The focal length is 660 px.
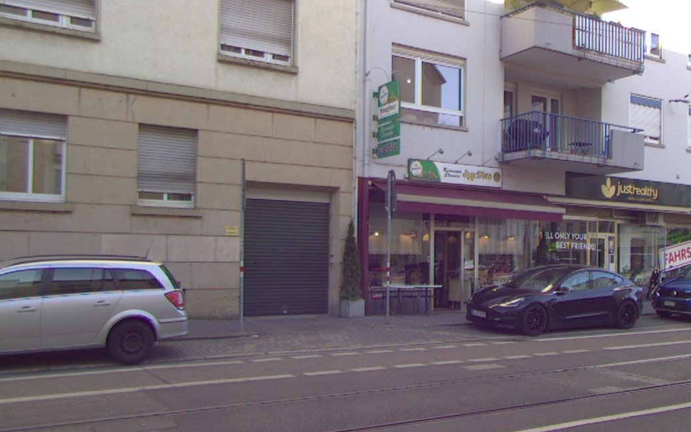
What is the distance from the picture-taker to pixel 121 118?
13825mm

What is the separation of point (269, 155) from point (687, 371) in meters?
9.92

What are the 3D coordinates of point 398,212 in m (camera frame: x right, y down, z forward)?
(1.45, -0.10, 17.68)

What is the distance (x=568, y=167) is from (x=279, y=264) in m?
9.39

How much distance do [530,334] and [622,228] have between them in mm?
12149

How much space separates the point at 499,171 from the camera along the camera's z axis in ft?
59.6

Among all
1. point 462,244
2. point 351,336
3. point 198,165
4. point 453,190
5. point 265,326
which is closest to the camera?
point 351,336

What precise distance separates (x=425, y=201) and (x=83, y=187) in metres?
7.47

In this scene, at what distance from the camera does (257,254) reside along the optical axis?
15.4m

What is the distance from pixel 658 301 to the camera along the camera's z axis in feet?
55.1

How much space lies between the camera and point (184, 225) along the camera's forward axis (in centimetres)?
1431

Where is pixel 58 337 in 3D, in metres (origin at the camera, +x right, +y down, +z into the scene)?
(-3.98, 1.64, 9.63)

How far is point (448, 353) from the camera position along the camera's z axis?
9895mm

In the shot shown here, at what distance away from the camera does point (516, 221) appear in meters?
19.4

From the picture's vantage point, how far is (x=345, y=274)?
15.7 meters

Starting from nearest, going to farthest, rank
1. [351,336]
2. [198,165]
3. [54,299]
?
[54,299] < [351,336] < [198,165]

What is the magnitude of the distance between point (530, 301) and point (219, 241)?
6.77 m

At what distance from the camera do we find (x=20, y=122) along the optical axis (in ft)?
43.5

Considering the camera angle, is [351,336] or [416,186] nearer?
[351,336]

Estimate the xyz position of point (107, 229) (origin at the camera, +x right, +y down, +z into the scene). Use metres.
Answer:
(-4.67, 0.26, 13.67)

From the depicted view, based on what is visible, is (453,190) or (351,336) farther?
(453,190)

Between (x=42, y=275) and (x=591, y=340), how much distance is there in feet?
29.4
